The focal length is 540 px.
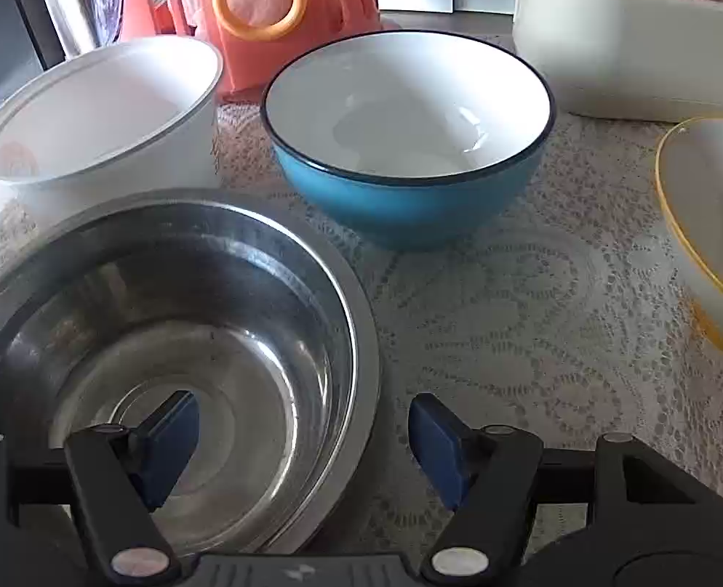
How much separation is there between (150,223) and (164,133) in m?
0.04

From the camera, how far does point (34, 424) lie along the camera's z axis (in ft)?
0.63

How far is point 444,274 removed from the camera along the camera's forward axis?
0.869ft

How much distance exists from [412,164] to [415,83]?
4.7 centimetres

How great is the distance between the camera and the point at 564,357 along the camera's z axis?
232mm

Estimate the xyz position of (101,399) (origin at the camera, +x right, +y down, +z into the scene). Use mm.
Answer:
(-115, 49, 220)

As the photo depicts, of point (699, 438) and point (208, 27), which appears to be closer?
point (699, 438)

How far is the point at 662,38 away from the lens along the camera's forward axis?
282mm

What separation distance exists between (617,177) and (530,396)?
16.6cm

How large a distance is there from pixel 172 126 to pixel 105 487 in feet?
0.63

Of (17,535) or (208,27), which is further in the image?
(208,27)

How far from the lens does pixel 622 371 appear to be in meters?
0.22

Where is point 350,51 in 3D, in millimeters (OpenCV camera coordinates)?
(-4, -136, 285)

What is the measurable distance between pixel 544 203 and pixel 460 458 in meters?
0.23

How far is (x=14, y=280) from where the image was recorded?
0.654 ft

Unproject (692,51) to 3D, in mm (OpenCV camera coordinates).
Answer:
(225, -155, 285)

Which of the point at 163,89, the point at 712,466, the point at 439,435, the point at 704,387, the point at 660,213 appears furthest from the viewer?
the point at 163,89

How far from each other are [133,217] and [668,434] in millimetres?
248

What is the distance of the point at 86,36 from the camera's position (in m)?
1.22

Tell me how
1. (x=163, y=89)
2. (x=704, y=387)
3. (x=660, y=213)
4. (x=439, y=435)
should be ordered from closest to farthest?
(x=439, y=435) → (x=704, y=387) → (x=660, y=213) → (x=163, y=89)

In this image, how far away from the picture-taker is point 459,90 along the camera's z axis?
0.28 m

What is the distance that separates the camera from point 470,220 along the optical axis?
0.23m
